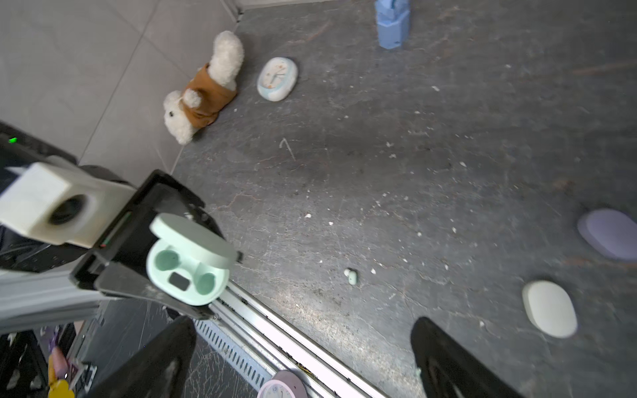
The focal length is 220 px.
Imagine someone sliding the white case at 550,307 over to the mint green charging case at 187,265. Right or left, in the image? left
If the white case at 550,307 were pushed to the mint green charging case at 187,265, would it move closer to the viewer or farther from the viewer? closer
